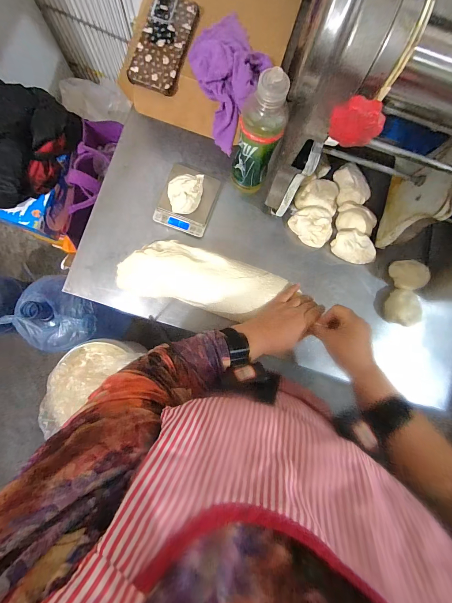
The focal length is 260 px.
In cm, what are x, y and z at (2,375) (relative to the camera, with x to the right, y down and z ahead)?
(-108.7, 36.2, 128.1)

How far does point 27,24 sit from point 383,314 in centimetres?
130.6

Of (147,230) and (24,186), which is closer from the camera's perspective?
(147,230)

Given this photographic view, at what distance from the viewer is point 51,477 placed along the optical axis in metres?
0.190

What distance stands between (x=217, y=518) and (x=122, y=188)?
0.545 meters

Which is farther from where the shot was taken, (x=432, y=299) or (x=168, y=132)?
(x=432, y=299)

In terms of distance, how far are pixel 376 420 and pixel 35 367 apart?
1447mm

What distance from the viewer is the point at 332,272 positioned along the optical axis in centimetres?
54.8

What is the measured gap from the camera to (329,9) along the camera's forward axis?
233 mm

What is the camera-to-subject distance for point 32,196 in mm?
724

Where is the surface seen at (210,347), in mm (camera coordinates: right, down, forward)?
(-22, 67, 385)

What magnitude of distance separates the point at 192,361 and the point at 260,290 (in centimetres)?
18.0

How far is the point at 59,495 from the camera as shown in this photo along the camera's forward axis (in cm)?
17.7

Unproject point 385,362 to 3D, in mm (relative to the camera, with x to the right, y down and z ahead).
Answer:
(426, 163, 702)

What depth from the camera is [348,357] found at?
1.249ft

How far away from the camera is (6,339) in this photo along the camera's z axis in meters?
1.264

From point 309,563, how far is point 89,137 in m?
0.895

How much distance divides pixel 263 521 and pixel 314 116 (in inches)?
14.78

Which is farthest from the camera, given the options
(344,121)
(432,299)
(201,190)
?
(432,299)

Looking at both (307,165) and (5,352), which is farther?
(5,352)

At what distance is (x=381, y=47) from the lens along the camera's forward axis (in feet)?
0.687

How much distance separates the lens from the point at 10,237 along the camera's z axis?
1295 millimetres

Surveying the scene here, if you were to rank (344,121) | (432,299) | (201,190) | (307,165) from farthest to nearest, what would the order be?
(432,299)
(201,190)
(307,165)
(344,121)
